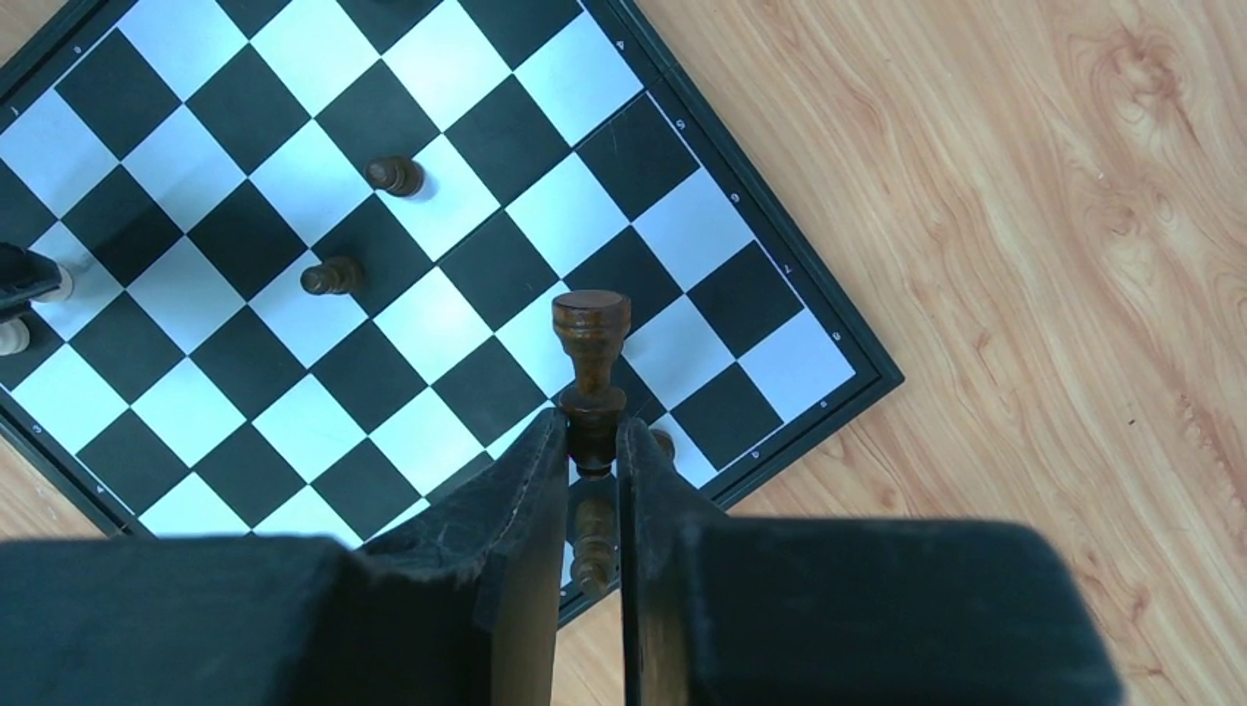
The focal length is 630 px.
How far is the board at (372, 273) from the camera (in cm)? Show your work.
Real size ≈ 30.7 cm
Edges: (71, 273), (828, 273)
Size in pixels = 828 − 71 = 757 px
Distance = focal length × real size ÷ size in pixels = 630 × 30.7 ÷ 757 = 25.5 cm
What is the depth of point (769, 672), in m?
0.03
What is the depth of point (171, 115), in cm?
24.2
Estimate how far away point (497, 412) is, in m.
0.27
